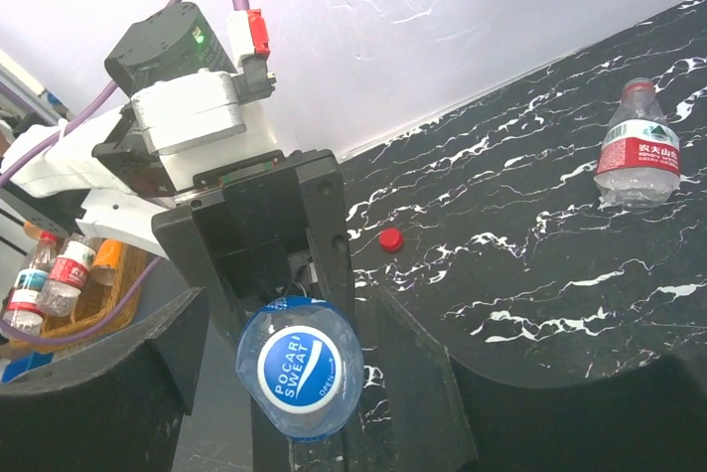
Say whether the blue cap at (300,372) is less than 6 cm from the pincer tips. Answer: Yes.
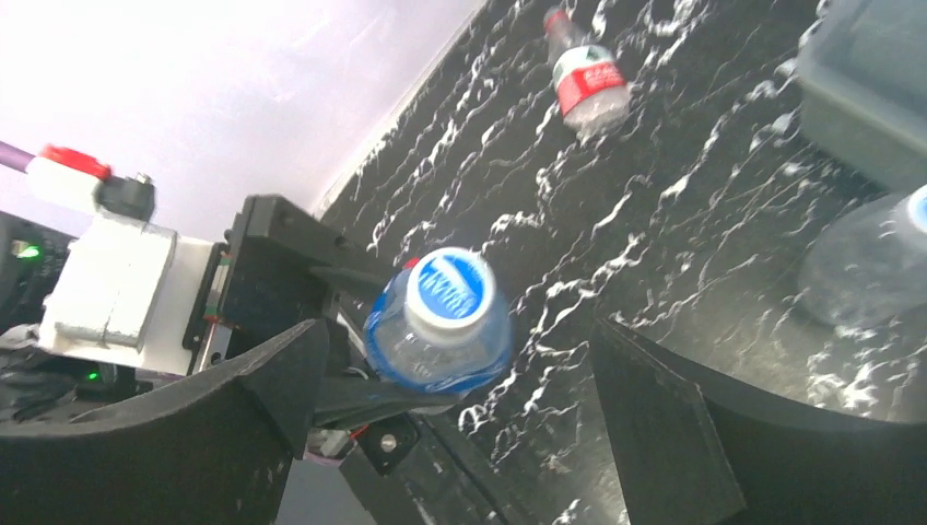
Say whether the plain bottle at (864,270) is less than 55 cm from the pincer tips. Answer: Yes.
